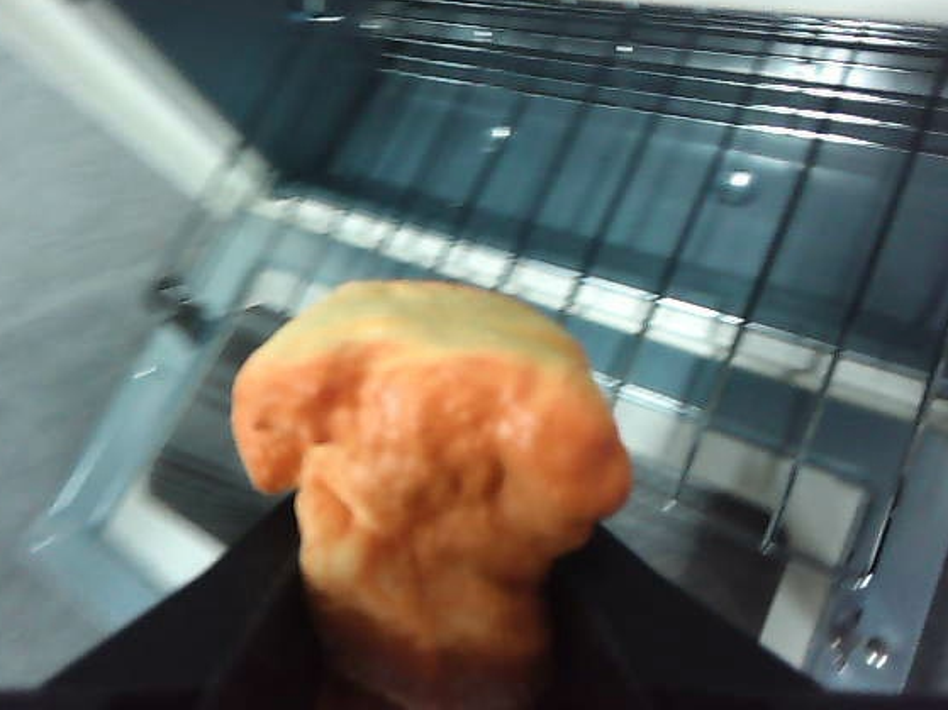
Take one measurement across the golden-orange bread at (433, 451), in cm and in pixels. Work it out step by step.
Real size ~ 5.1 cm
Edge pixels: (354, 283), (535, 668)
Size in pixels = sqrt((535 - 354)**2 + (668 - 283)**2) = 425 px
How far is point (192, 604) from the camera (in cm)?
8.0
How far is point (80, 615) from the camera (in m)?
0.337
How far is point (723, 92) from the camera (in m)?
0.292
